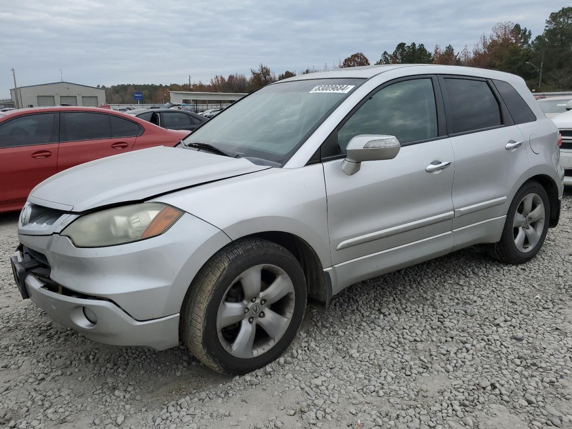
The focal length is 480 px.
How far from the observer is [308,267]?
2.94m

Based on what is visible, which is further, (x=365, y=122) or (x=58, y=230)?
(x=365, y=122)

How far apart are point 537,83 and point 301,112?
6881 centimetres

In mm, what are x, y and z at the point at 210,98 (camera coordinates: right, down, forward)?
(-10468, -16222, 66748)

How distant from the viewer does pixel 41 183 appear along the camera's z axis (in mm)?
3054

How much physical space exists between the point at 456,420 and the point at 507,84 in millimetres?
2978

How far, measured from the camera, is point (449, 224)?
3.46m

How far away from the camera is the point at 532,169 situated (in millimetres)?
3977

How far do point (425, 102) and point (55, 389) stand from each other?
3016mm

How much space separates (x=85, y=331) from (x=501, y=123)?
341cm

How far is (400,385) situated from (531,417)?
2.10ft

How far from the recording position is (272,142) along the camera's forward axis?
3037mm

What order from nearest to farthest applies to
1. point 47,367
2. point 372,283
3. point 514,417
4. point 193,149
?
point 514,417 < point 47,367 < point 193,149 < point 372,283

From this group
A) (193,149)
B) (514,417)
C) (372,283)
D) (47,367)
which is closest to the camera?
(514,417)

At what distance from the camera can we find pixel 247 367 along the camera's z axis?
8.69 ft

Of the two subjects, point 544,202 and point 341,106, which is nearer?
point 341,106

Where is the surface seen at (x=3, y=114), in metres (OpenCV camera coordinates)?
(-3.68, -1.31, 6.25)

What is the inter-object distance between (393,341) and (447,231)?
3.05 feet

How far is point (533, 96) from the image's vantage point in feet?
13.9

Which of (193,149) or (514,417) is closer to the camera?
(514,417)

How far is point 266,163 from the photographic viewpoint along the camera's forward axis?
2.81 metres

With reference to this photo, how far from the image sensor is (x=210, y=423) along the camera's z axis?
2339 mm

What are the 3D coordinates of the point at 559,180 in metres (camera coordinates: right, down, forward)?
(2.48, -0.31, 4.31)
